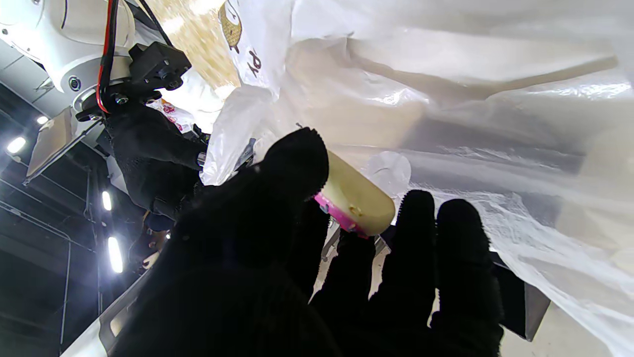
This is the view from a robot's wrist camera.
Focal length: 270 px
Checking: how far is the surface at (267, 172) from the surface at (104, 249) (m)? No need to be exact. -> 5.27 meters
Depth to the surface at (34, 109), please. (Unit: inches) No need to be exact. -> 175 inches
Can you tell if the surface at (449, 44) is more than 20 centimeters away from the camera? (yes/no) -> yes
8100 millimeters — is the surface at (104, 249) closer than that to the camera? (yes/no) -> yes
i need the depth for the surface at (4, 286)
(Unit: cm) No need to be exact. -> 271 centimeters
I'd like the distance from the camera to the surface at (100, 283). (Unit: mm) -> 3788 millimeters
